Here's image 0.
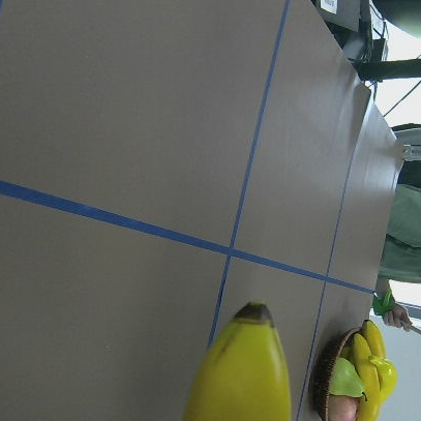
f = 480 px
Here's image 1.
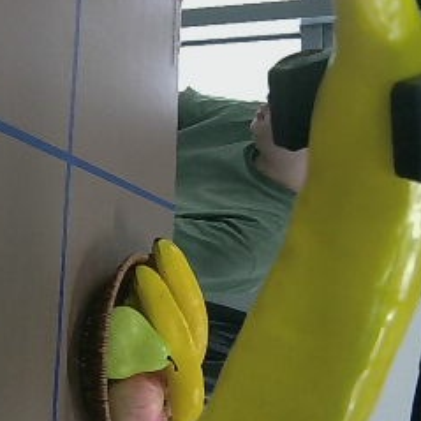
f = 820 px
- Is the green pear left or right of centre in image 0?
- right
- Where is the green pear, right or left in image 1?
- left
